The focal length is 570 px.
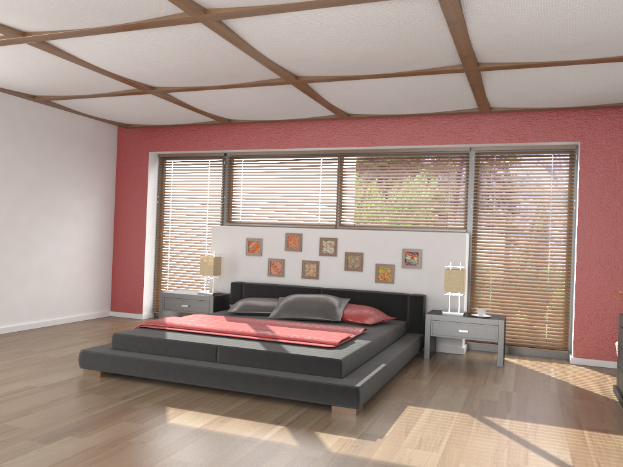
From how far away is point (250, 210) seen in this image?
6.83m

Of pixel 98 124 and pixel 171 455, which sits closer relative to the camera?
pixel 171 455

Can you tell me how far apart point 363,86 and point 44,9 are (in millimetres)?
2426

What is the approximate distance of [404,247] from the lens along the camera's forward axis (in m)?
5.89

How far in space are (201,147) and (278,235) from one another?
4.98 feet

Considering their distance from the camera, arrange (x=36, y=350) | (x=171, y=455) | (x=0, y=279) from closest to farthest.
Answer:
1. (x=171, y=455)
2. (x=36, y=350)
3. (x=0, y=279)

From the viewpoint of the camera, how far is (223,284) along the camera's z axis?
6.63 meters

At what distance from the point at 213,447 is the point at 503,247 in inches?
154

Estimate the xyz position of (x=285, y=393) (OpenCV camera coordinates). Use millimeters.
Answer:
(-168, 1028, 3671)

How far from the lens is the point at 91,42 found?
3874 mm

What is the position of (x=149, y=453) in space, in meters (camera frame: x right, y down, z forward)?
(-0.79, 1.08, 2.80)

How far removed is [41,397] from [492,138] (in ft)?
14.9

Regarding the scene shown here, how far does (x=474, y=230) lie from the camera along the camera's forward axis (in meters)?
5.93

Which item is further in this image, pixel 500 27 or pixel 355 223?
pixel 355 223

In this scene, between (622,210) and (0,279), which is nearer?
(622,210)

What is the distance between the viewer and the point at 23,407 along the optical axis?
3448mm

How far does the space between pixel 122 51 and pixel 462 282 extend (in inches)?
139

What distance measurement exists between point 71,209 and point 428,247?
4092mm

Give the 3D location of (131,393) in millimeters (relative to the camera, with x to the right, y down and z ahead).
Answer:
(-1209, 1077, 3827)

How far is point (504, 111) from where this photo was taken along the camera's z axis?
5.41 meters

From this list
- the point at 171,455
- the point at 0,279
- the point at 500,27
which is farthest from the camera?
the point at 0,279

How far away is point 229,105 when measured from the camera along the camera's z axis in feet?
17.8

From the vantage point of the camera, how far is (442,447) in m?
3.04
